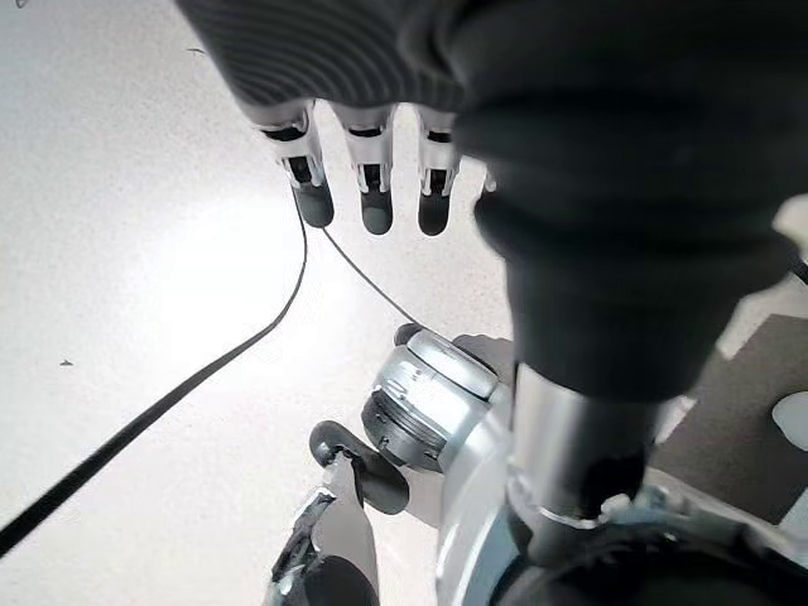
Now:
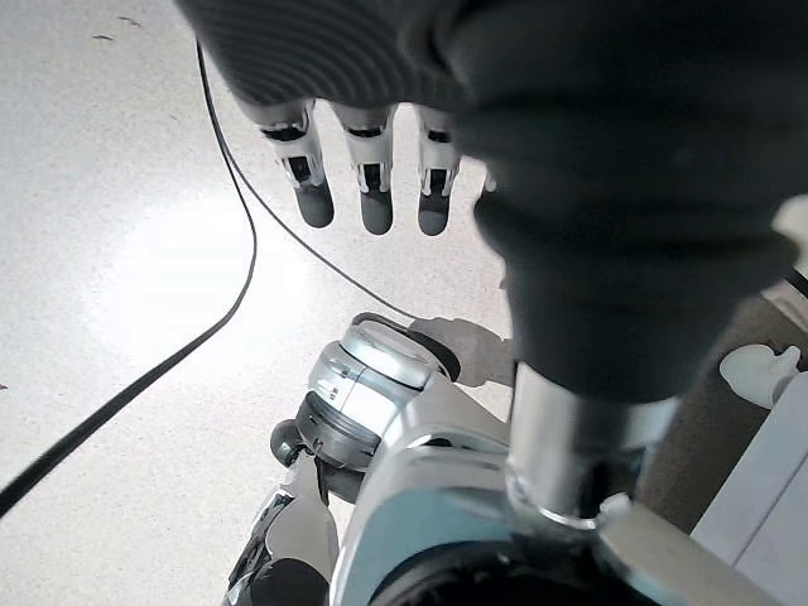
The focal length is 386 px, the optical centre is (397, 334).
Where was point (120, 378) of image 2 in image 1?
[176, 366]
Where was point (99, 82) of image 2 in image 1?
[187, 93]
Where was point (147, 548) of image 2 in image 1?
[181, 533]
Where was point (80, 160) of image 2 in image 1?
[162, 163]
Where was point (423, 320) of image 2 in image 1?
[468, 336]
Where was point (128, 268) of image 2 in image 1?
[195, 264]
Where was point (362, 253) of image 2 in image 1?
[412, 266]
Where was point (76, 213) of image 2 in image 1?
[154, 211]
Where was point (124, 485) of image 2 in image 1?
[167, 469]
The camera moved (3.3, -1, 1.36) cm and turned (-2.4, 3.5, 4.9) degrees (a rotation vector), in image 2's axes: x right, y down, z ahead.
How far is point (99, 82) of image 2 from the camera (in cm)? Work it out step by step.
Match in image 1: (187, 93)
Lens distortion: small
Corrected for the turn = (187, 93) rotated by (2.4, -3.5, -4.9) degrees = (127, 81)
Shift in x = 127 - 99 = 28 px
Pixels from centre = 127 - 397 = -270 px
Depth = (focal length * move right - pixels from centre * move ahead) / shift = (386 * 3.3 - (-270) * 1.36) / 28 = (1273.8 - (-367.2)) / 28 = 1641 / 28 = 58.6 cm
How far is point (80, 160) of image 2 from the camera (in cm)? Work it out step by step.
Match in image 1: (162, 163)
Lens distortion: small
Corrected for the turn = (162, 163) rotated by (2.4, -3.5, -4.9) degrees = (108, 159)
Shift in x = 108 - 80 = 28 px
Pixels from centre = 108 - 397 = -289 px
Depth = (focal length * move right - pixels from centre * move ahead) / shift = (386 * 3.3 - (-289) * 1.36) / 28 = (1273.8 - (-393.04)) / 28 = 1666.84 / 28 = 59.5 cm
